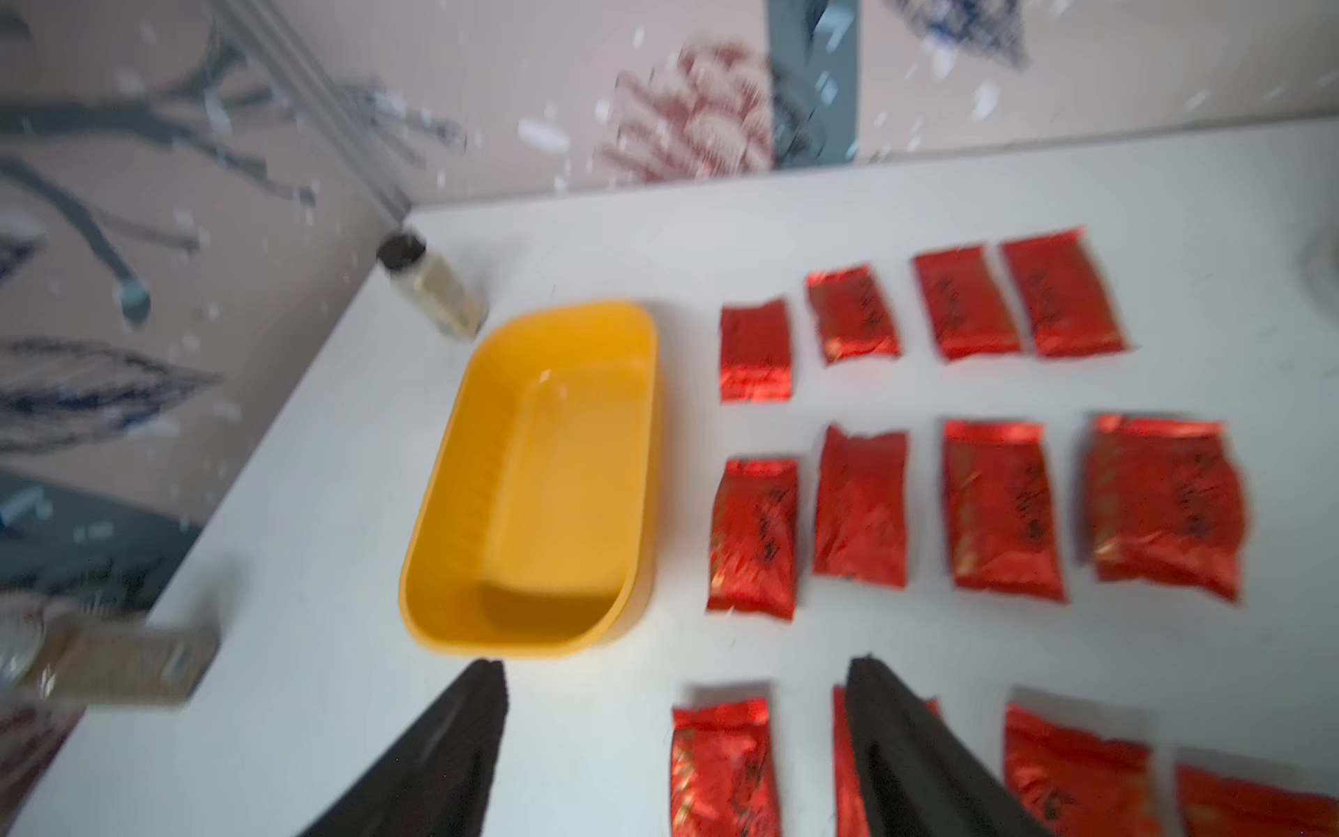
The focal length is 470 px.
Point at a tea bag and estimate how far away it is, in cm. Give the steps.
Pixel: (722, 768)
Edges: (671, 766), (774, 766)
Apparent size = 774 - 671 = 103 px
Actual size ≈ 5.5 cm
Distance from the camera = focal length × actual size / apparent size = 470 × 5.5 / 103 = 25.1 cm
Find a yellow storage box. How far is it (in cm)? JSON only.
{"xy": [535, 478], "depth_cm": 38.7}
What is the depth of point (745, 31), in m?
0.454
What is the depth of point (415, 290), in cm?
43.8
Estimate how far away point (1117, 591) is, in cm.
26.0
